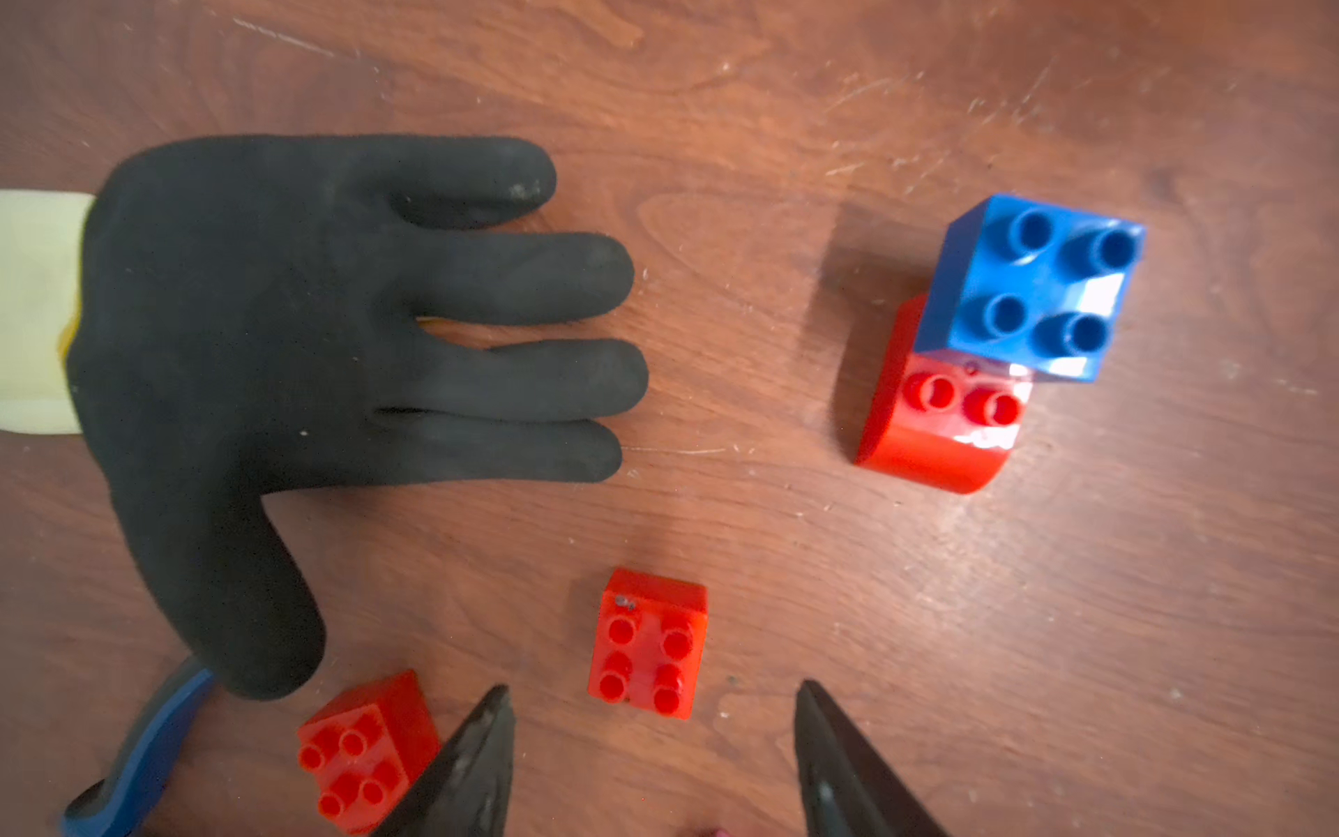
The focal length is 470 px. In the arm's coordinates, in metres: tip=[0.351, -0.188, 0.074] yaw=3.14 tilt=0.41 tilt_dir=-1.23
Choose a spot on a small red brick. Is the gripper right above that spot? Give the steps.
Small red brick: pixel (646, 646)
Spot straight below the gripper: (684, 588)
Offset right in the image ~ -0.011 m
Offset up in the image ~ -0.015 m
Image right, in the arm's axes = (cos(yaw), sin(yaw)) = (cos(3.14), sin(3.14)) = (-1.000, 0.002)
Image up, in the arm's axes = (-sin(yaw), cos(yaw)) = (-0.002, -1.000)
Move = offset right * image right + offset up * image up = -0.011 * (-1.000, 0.002) + (-0.015) * (-0.002, -1.000) = (0.011, 0.015) m
Goal = tip + move = (0.351, -0.188) + (0.011, 0.015) = (0.362, -0.173) m
Length of the move = sqrt(0.011**2 + 0.015**2) = 0.019 m
Lined up (within 0.02 m)? 0.019 < 0.02, so yes
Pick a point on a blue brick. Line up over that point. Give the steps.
Blue brick: pixel (1028, 287)
Spot straight below the gripper: (684, 588)
Offset right in the image ~ 0.078 m
Offset up in the image ~ 0.077 m
Image right, in the arm's axes = (cos(yaw), sin(yaw)) = (cos(3.14), sin(3.14)) = (-1.000, 0.002)
Image up, in the arm's axes = (-sin(yaw), cos(yaw)) = (-0.002, -1.000)
Move = offset right * image right + offset up * image up = 0.078 * (-1.000, 0.002) + 0.077 * (-0.002, -1.000) = (-0.078, -0.077) m
Goal = tip + move = (0.351, -0.188) + (-0.078, -0.077) = (0.273, -0.265) m
Length of the move = sqrt((-0.078)**2 + (-0.077)**2) = 0.110 m
Lined up before the move (within 0.02 m)? 0.110 >= 0.02, so no
